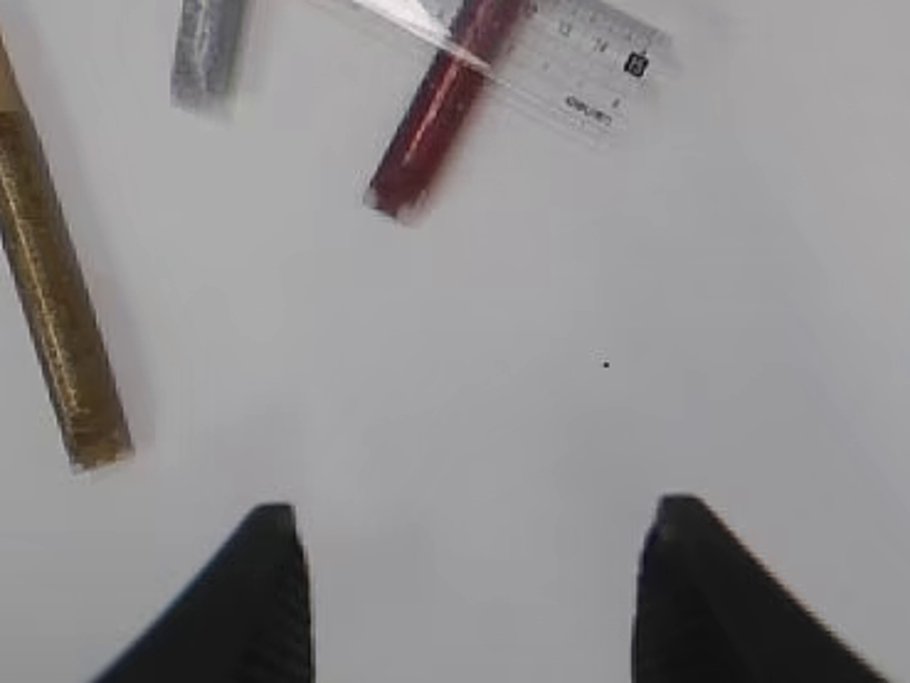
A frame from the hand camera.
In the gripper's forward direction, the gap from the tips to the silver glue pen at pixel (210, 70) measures 214 mm.
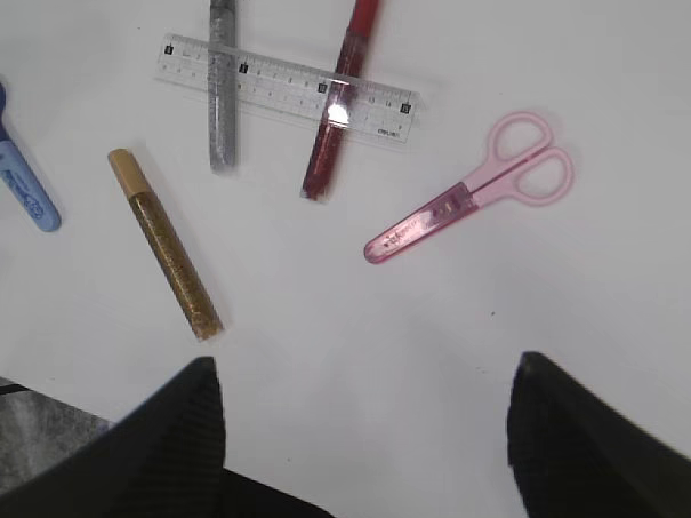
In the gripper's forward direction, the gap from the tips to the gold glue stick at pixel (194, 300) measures 196 mm.
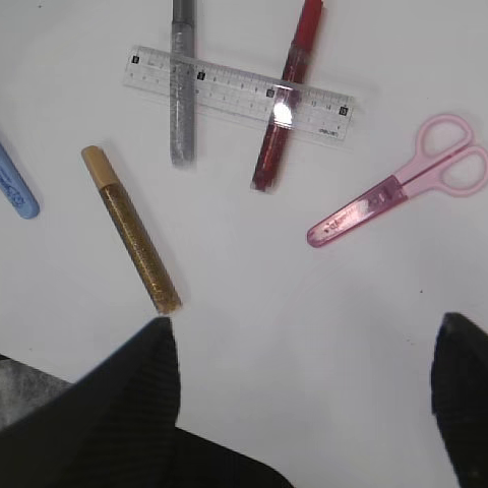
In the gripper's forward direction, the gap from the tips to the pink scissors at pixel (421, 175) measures 197 mm.
